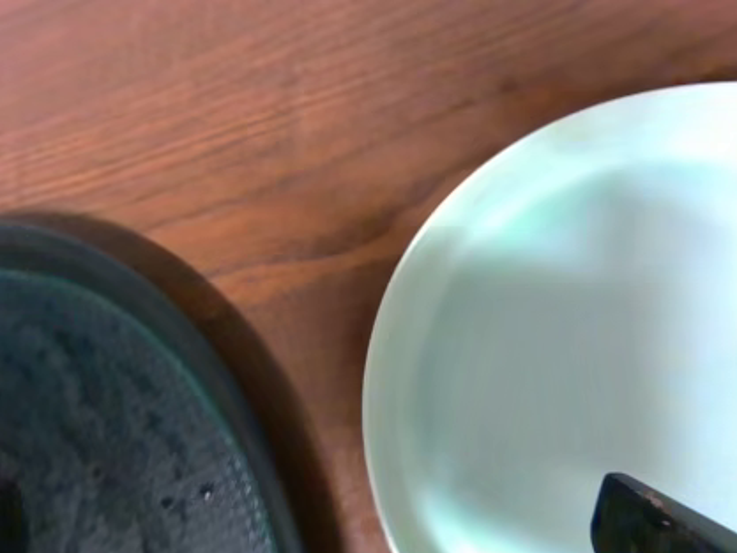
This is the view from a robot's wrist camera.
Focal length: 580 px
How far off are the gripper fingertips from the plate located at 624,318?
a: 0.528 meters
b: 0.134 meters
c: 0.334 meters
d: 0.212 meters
b
